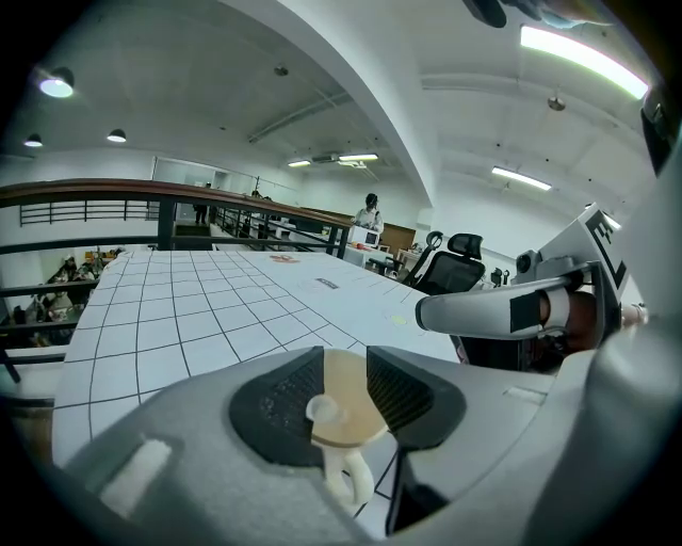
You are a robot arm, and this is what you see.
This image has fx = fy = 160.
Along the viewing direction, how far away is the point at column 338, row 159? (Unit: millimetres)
roughly 3281 mm

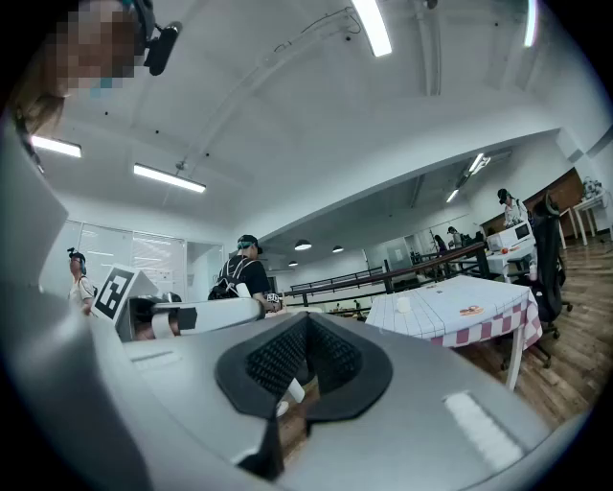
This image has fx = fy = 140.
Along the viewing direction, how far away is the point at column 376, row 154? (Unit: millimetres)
roughly 1520 mm

